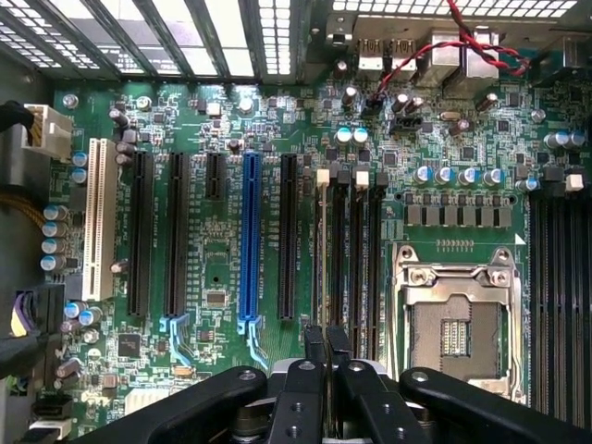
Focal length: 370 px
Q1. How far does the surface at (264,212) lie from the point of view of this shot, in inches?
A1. I'd say 8.2in.

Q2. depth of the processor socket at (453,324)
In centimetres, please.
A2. 20.4cm, roughly.

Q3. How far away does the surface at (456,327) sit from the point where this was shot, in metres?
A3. I'd say 0.204m.

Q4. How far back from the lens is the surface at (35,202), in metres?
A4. It's roughly 0.198m from the lens.

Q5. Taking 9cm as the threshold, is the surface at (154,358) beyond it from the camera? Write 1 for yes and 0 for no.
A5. 1

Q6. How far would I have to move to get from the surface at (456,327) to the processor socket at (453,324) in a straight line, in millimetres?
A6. 3mm

